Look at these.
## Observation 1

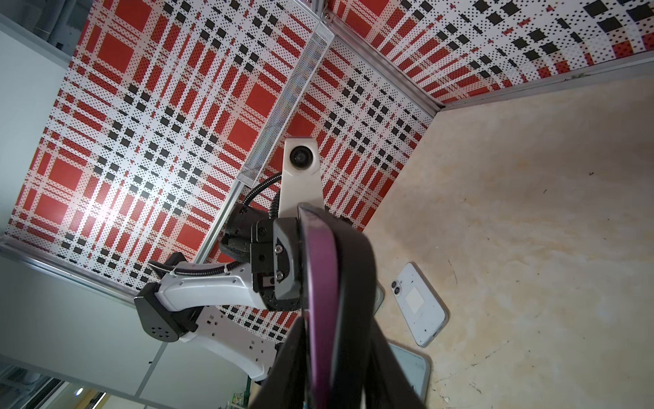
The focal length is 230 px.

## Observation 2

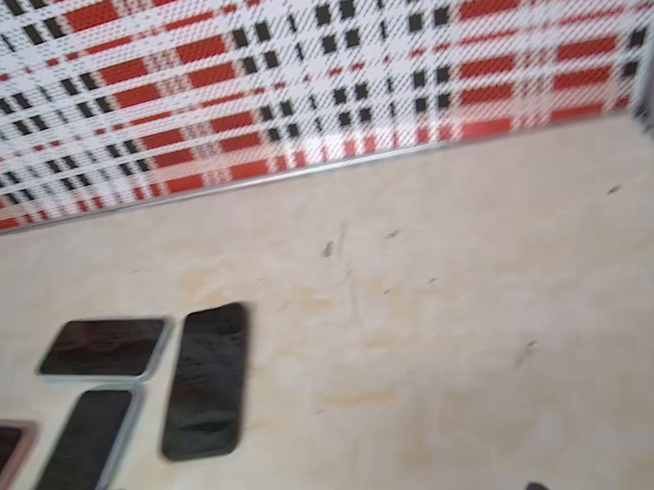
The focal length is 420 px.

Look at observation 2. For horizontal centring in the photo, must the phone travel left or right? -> Right.
